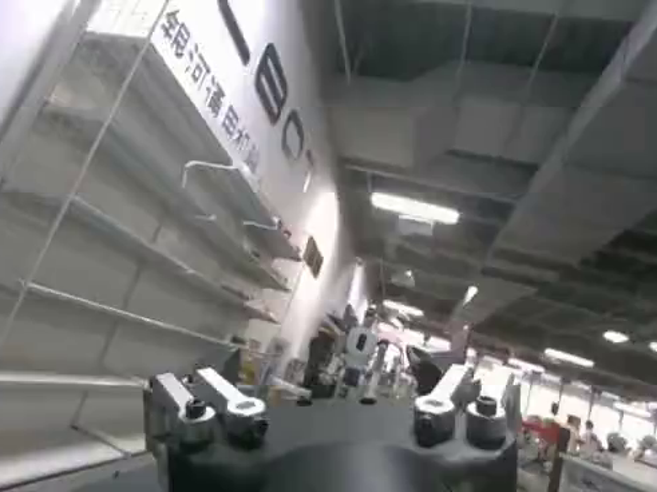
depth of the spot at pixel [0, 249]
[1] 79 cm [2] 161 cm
[2]
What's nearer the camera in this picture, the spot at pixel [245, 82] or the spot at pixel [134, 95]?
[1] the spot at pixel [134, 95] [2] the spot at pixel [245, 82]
[1]
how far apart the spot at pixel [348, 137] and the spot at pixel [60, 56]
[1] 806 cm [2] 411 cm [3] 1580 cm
[2]
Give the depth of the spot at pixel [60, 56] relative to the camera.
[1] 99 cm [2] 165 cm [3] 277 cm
[2]
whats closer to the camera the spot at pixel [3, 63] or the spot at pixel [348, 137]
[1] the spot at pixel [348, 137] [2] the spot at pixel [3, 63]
[2]
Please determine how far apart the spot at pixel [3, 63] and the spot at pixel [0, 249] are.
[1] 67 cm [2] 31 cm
[1]
